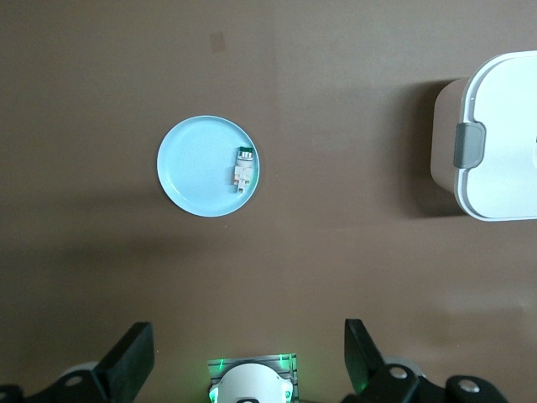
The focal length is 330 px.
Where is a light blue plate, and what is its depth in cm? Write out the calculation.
Pixel: (196, 159)
Endpoints: (157, 166), (259, 166)
Apparent span = 259 - 157 = 102 px
Actual span ≈ 18.5 cm
Depth = focal length · actual span / apparent span = 330 · 18.5 / 102 = 59.9 cm
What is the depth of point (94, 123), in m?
0.57
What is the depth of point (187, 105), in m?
0.57
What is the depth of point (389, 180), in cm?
62.3
